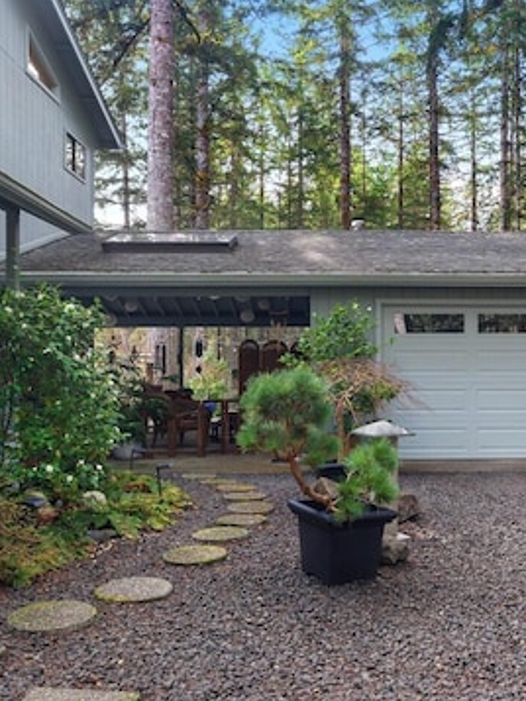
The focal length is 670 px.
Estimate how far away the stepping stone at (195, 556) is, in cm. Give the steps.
Opposite edges: (162, 555), (227, 555)
Real size ≈ 39.6 cm
Size in the image = 227 − 162 = 65 px
Depth = focal length × real size ÷ size in the image = 670 × 39.6 ÷ 65 = 408.2 cm
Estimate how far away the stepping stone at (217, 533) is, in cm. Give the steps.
Opposite edges: (192, 534), (248, 534)
Real size ≈ 38.4 cm
Size in the image = 248 − 192 = 56 px
Depth = focal length × real size ÷ size in the image = 670 × 38.4 ÷ 56 = 459.4 cm
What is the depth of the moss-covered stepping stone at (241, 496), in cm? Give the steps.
Opposite edges: (222, 497), (266, 495)
Real size ≈ 38.9 cm
Size in the image = √((266 − 222)² + (497 − 495)²) = 44 px
Depth = focal length × real size ÷ size in the image = 670 × 38.9 ÷ 44 = 592.3 cm
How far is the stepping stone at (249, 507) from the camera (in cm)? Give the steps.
Opposite edges: (226, 506), (273, 506)
Real size ≈ 38.7 cm
Size in the image = 273 − 226 = 47 px
Depth = focal length × real size ÷ size in the image = 670 × 38.7 ÷ 47 = 551.7 cm
